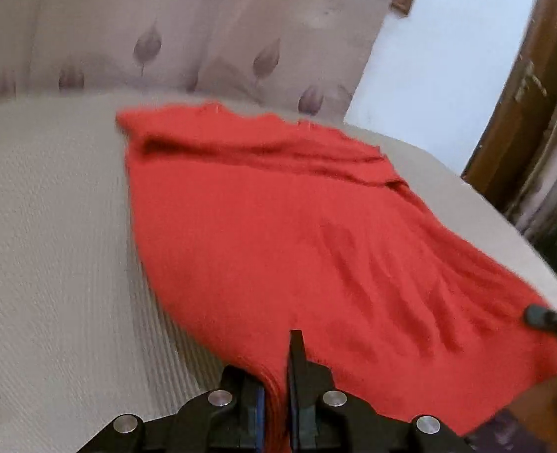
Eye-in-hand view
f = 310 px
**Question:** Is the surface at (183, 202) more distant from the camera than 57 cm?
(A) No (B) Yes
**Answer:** (A)

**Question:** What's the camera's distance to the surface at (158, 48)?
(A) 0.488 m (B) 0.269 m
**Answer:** (A)

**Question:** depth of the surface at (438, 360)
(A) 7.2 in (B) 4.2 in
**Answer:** (A)

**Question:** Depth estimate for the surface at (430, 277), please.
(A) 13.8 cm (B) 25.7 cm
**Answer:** (B)

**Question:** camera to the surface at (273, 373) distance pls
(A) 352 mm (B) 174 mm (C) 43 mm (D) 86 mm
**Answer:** (D)

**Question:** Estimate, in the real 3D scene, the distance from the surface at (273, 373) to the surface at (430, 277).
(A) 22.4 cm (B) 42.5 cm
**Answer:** (A)

